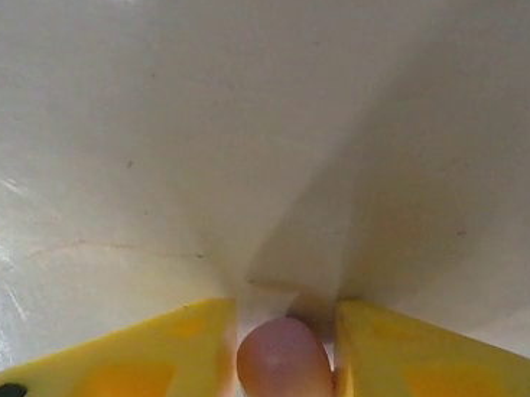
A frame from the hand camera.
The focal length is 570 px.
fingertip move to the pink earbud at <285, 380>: Left by 0.0 in / down by 0.0 in / back by 0.4 in.
